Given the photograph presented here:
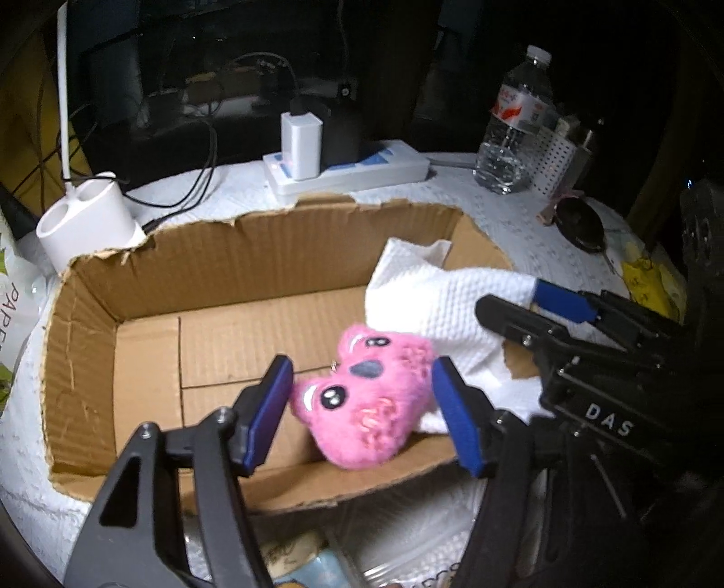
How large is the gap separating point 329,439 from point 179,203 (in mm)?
260

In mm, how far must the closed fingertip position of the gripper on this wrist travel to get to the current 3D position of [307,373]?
45

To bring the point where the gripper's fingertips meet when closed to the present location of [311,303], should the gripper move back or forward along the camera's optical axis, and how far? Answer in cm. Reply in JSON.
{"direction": "forward", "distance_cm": 5.8}

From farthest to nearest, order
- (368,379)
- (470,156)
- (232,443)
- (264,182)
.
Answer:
(470,156), (264,182), (368,379), (232,443)

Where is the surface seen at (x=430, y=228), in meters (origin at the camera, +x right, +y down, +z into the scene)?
(0.048, -0.043, 0.181)

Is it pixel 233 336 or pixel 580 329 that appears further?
pixel 580 329

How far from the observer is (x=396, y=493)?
124 millimetres

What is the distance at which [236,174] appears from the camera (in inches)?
10.92

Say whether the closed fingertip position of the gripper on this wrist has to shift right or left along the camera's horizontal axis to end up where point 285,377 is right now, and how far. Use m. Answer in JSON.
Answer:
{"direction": "left", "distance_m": 0.029}

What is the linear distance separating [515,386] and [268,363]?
14.7 centimetres

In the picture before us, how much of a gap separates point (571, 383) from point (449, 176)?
1.126ft

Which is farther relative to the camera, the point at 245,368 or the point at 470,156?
the point at 470,156

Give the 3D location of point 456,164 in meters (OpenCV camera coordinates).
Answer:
(0.149, -0.195, 0.377)

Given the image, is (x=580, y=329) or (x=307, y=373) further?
(x=580, y=329)

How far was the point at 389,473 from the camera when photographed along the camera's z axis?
0.079 metres

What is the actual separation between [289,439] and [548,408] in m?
0.128

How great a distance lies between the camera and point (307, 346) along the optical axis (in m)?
0.170

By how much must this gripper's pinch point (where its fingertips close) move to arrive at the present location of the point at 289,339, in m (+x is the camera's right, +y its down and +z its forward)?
(-0.044, -0.004, 0.040)

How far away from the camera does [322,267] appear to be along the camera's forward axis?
0.178 m

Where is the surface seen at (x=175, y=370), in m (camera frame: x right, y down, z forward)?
(-0.115, 0.049, 0.140)

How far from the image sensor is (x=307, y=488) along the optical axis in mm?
78

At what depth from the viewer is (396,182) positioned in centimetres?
30.5

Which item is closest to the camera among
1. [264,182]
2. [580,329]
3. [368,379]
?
[368,379]

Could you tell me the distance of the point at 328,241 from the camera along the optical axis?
0.539 ft

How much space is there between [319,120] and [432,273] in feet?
0.558

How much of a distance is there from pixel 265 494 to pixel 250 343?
4.08 inches

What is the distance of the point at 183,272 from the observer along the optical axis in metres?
0.141
